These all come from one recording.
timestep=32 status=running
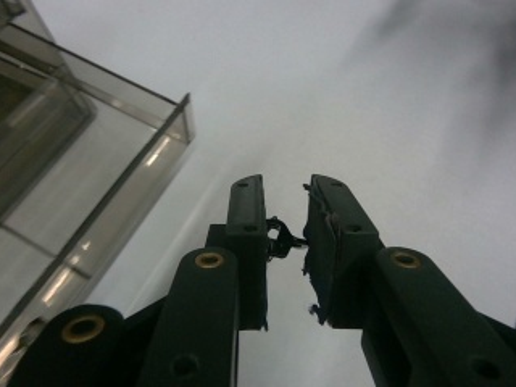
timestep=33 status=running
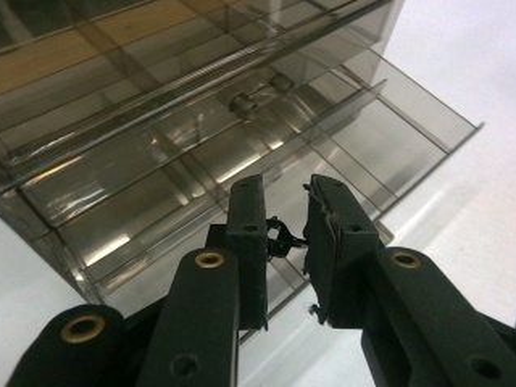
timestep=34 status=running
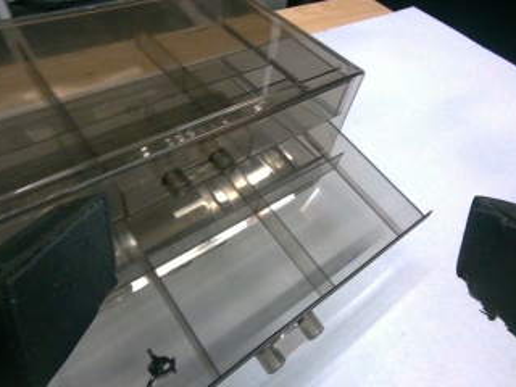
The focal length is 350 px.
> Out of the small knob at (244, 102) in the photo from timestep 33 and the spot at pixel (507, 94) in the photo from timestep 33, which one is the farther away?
spot at pixel (507, 94) in the photo from timestep 33
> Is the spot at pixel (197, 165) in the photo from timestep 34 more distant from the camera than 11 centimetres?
Yes
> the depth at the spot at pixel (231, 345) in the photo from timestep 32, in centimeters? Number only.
5.2
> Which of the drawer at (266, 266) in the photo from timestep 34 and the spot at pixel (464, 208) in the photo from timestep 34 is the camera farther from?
spot at pixel (464, 208) in the photo from timestep 34
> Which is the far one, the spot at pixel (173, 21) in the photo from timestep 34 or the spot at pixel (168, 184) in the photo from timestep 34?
spot at pixel (173, 21) in the photo from timestep 34
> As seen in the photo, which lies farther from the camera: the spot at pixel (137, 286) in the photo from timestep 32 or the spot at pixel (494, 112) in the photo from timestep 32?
spot at pixel (494, 112) in the photo from timestep 32
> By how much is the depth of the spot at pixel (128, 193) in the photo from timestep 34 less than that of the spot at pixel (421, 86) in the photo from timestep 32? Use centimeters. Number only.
7.9
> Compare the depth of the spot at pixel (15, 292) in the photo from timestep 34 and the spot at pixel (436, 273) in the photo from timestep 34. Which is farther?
spot at pixel (436, 273) in the photo from timestep 34
